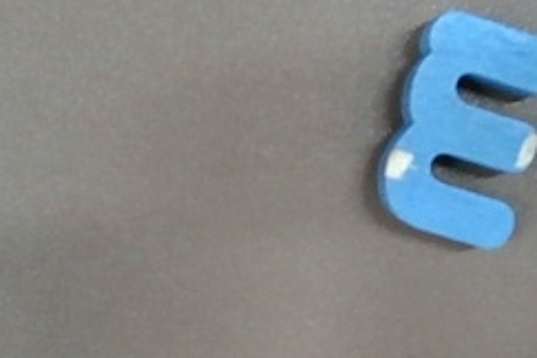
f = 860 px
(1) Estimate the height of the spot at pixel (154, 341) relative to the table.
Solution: 0 millimeters
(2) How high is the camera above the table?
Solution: 150 millimeters
